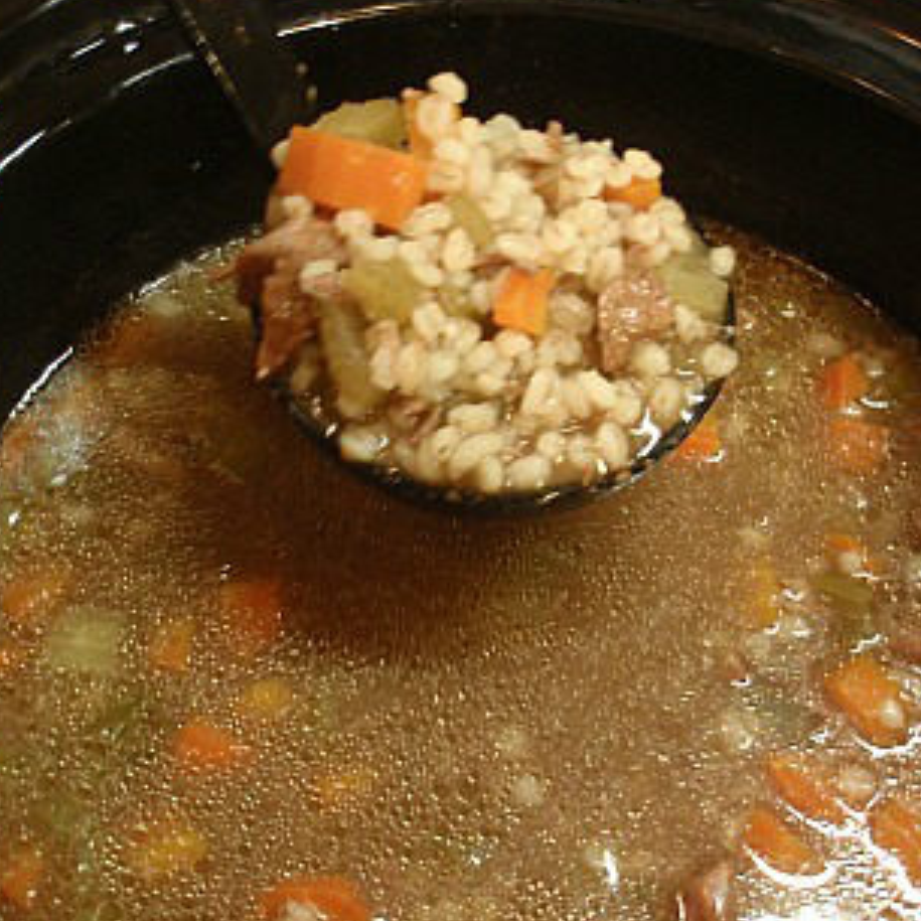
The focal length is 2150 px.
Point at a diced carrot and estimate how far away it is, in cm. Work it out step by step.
Position in the image: (351, 176)
Opposite edges: (285, 155), (424, 194)
Size in pixels = √((424 − 285)² + (194 − 155)²) = 144 px
True size ≈ 2.5 cm
Depth = focal length × true size ÷ size in pixels = 2150 × 2.5 ÷ 144 = 37.3 cm
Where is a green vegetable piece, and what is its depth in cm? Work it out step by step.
Position in the image: (345, 360)
Opposite edges: (330, 303), (360, 418)
Size in pixels = √((360 − 330)² + (418 − 303)²) = 119 px
True size ≈ 2.0 cm
Depth = focal length × true size ÷ size in pixels = 2150 × 2.0 ÷ 119 = 36.1 cm
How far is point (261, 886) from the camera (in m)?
0.375
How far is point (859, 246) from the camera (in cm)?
43.5
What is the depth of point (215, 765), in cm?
38.6
